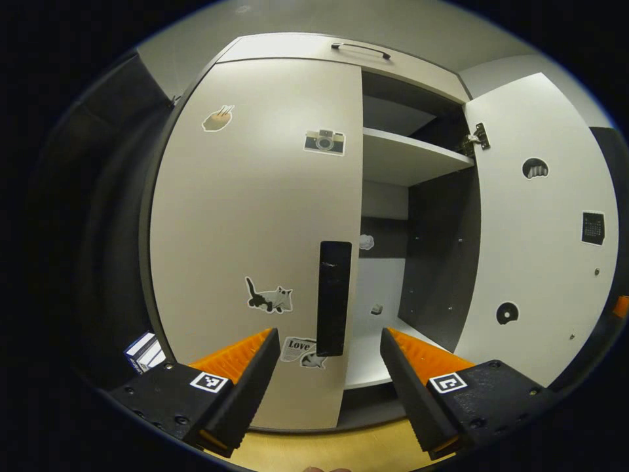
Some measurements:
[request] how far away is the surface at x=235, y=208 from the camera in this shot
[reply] The depth is 21.0 centimeters.
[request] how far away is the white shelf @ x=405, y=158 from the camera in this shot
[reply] The depth is 33.8 centimeters.
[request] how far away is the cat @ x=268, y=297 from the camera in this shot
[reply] The depth is 21.8 centimeters.
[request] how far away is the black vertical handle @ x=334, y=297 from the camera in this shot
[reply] The depth is 18.7 centimeters.
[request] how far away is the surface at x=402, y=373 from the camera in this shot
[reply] The depth is 8.2 centimeters.
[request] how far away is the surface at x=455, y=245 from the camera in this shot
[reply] The depth is 36.2 centimeters.
